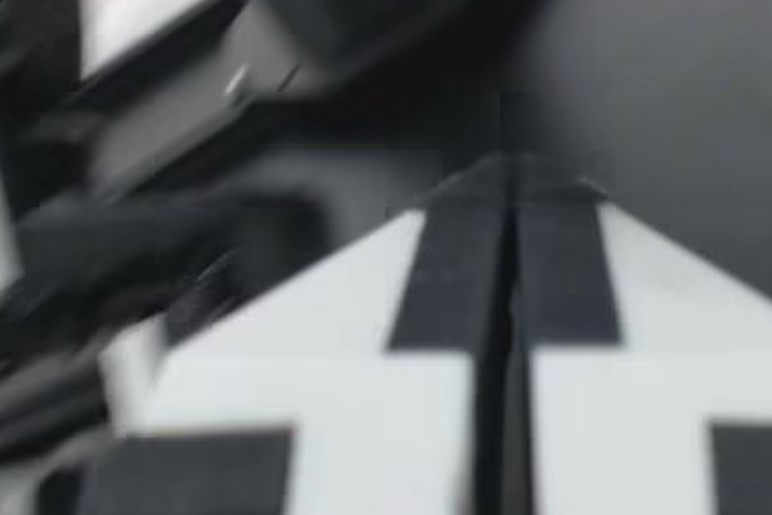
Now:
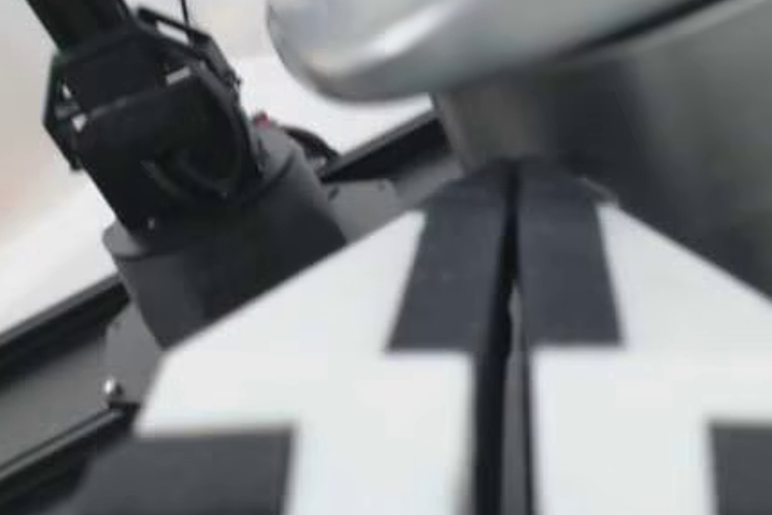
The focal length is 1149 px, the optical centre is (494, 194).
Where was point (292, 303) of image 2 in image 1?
on the gripper
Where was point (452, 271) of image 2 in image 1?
on the gripper
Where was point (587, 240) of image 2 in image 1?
on the gripper
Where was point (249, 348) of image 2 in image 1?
on the gripper
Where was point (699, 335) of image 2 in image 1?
on the gripper
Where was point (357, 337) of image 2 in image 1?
on the gripper
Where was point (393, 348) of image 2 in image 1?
on the gripper
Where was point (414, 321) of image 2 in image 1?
on the gripper
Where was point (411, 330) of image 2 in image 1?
on the gripper
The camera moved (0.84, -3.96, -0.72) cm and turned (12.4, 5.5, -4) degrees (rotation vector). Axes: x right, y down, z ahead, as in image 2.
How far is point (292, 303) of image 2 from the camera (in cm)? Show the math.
Same point in image 1: it moves with the camera, so can't triangulate
Estimated depth ≈ 8.0 cm
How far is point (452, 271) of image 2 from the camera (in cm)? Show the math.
Same point in image 1: it moves with the camera, so can't triangulate
Estimated depth ≈ 8.7 cm
